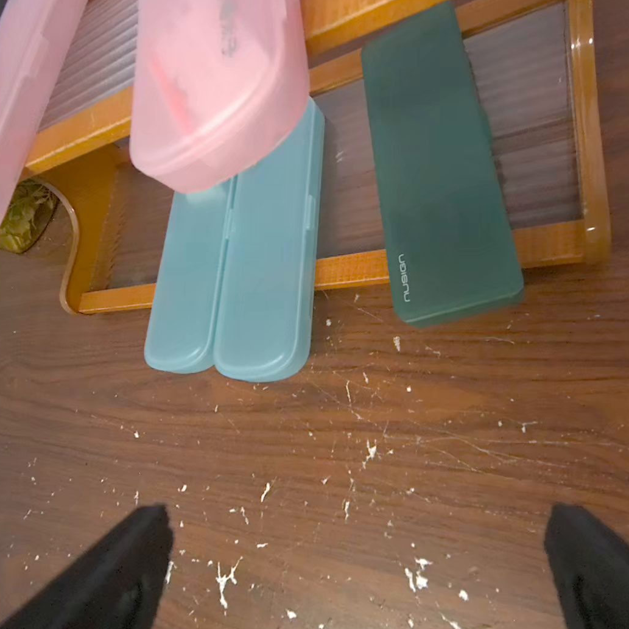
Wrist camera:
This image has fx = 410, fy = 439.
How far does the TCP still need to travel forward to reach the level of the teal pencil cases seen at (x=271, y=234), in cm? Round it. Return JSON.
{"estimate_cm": 23}
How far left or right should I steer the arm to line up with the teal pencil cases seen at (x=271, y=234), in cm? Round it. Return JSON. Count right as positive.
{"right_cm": -5}
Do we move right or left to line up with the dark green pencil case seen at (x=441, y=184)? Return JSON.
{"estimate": "right"}
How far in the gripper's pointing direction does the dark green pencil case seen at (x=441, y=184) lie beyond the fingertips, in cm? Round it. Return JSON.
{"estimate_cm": 18}
